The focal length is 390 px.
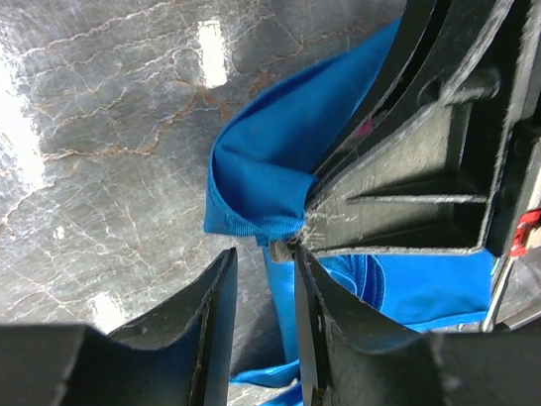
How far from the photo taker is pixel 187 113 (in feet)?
0.579

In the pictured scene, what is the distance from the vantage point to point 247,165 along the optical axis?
0.149 m

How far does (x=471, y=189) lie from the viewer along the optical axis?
141 millimetres

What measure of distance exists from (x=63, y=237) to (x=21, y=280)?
0.099 ft

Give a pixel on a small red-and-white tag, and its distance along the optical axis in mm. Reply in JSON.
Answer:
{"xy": [533, 227], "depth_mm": 135}

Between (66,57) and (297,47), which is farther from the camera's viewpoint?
(297,47)

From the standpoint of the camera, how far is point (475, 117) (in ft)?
0.435

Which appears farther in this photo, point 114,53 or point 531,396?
point 114,53

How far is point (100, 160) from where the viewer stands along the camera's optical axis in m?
0.171

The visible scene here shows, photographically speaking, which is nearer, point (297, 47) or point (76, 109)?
point (76, 109)

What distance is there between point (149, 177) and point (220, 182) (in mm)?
50

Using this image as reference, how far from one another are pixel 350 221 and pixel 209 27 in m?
0.099

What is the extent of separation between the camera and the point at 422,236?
15.5 centimetres

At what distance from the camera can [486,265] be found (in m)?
0.305

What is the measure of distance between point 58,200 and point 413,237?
0.502ft

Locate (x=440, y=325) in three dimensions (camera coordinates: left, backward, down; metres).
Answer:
(-0.139, -0.316, 0.100)

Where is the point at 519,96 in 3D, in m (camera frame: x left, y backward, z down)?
(-0.075, -0.117, -0.032)

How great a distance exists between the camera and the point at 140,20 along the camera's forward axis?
15.1 centimetres
